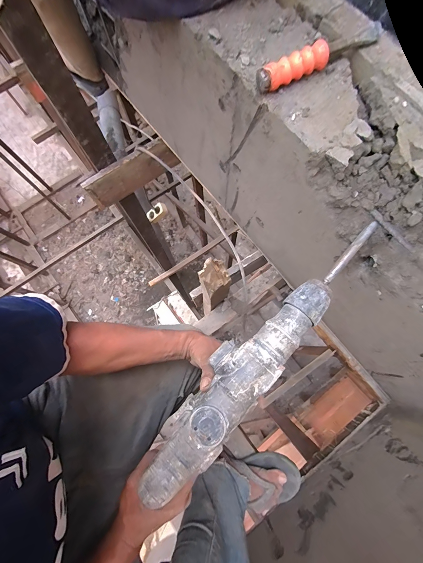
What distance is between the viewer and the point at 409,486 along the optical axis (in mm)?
434

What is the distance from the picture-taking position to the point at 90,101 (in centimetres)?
207.8

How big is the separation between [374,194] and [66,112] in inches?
27.36

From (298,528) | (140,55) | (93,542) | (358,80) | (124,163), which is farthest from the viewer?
(124,163)

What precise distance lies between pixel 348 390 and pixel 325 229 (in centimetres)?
167.5

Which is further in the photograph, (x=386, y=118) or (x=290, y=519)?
(x=290, y=519)

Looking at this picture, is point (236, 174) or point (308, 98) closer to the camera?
point (308, 98)

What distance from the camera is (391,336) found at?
0.469 meters

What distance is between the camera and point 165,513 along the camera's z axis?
1.056 ft

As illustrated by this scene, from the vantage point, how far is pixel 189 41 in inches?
17.06

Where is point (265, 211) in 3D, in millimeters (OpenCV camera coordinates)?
(120, -156, 575)

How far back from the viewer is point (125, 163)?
0.830m

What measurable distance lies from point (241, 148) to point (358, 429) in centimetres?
70.7

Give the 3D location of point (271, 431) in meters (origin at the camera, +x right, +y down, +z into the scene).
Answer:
(0.388, 0.963, 1.663)

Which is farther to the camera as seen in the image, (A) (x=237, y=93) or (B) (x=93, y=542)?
(A) (x=237, y=93)

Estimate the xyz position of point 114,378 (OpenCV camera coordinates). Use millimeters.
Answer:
(-176, 174, 467)

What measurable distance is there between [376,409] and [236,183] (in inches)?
26.14

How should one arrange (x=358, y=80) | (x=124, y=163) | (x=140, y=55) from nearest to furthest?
(x=358, y=80)
(x=140, y=55)
(x=124, y=163)

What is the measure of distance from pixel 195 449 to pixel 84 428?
0.203 m

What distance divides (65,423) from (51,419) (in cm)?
2.3

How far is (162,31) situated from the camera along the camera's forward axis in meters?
0.479

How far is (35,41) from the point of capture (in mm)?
481

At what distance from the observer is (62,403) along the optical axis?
1.367ft
